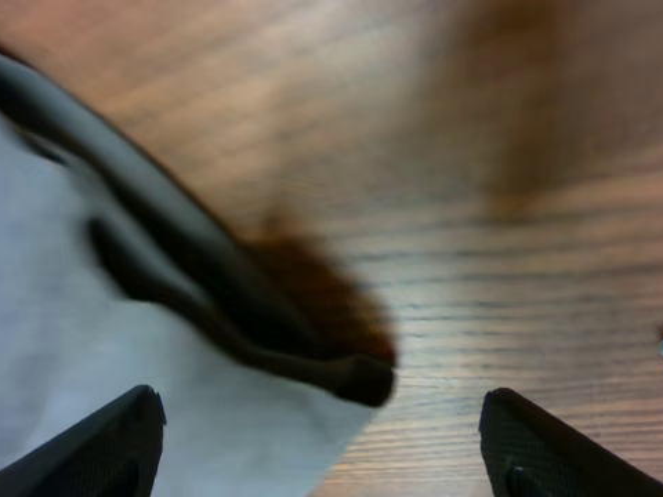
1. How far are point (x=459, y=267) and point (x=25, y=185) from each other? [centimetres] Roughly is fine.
14 centimetres
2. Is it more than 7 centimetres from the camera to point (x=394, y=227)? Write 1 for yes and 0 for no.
1
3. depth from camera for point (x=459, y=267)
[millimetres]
129 millimetres
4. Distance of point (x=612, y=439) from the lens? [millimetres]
149 millimetres
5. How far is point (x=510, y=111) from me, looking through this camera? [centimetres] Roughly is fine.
11 centimetres
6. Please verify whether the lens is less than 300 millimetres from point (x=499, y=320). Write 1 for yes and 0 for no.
1
